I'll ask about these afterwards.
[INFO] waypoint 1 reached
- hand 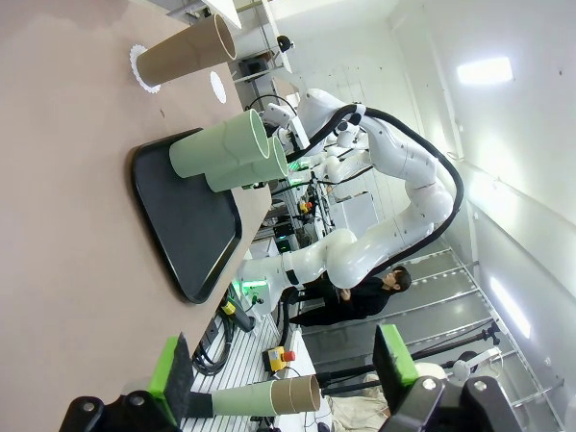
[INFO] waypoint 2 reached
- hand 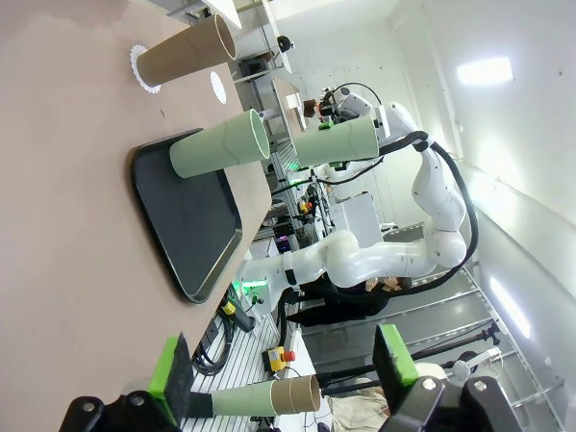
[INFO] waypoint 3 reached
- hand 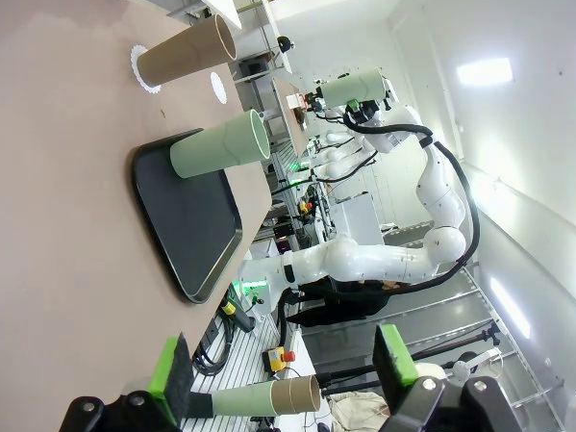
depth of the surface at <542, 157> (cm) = 232
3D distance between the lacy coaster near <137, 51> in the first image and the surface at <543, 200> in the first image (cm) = 316
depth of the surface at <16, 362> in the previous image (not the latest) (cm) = 21
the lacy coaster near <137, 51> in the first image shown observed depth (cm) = 52
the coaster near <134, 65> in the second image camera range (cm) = 51
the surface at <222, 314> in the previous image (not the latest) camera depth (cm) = 92
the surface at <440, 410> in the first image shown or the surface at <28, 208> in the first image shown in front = surface at <440, 410> in the first image shown
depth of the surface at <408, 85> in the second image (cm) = 505
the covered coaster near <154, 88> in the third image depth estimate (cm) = 57
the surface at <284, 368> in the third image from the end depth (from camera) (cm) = 114
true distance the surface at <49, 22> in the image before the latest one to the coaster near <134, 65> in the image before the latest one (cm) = 20
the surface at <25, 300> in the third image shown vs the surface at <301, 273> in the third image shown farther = surface at <301, 273> in the third image shown
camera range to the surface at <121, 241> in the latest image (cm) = 40
